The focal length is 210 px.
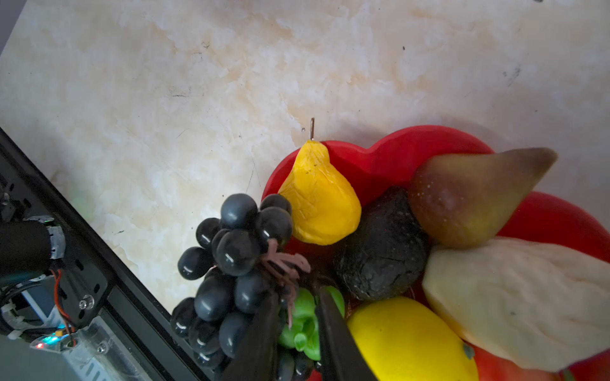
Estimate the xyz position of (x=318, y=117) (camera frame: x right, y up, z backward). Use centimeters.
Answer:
(2.0, 5.8, -20.2)

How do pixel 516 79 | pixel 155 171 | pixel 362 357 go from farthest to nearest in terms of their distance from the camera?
1. pixel 155 171
2. pixel 516 79
3. pixel 362 357

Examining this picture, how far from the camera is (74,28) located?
272 mm

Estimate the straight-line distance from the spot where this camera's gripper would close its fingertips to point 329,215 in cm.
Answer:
4.9

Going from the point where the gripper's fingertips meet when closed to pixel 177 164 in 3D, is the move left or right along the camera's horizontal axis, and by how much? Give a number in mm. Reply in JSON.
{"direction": "left", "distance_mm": 132}

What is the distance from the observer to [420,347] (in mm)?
117

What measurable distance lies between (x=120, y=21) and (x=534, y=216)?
0.43 meters

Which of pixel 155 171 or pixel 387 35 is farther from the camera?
pixel 155 171

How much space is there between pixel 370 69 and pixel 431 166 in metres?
0.11

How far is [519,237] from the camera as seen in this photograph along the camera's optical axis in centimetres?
13.7

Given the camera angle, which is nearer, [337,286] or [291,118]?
[337,286]

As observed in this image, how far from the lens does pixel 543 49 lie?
166 mm

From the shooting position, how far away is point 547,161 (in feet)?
0.35

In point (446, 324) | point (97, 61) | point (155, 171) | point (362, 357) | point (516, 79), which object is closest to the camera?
point (362, 357)

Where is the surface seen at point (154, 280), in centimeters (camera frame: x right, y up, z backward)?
(-15.7, -9.9, -23.4)

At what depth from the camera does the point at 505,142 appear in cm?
16.9

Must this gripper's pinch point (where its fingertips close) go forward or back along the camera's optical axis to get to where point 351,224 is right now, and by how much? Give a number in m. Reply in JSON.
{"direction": "forward", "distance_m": 0.034}

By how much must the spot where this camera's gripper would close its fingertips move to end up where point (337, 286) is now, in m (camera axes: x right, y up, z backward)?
(0.028, -0.018, -0.057)

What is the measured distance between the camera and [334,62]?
20.0cm

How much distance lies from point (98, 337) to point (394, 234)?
13.12 inches

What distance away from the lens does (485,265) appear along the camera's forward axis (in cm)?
11.5

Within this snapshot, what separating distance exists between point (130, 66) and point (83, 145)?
109mm

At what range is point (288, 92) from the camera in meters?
0.21

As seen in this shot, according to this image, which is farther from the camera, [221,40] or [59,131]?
[59,131]

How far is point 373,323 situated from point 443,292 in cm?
4.5

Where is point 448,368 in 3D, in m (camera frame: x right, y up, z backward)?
(0.079, -0.090, -0.111)

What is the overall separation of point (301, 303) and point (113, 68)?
1.063ft
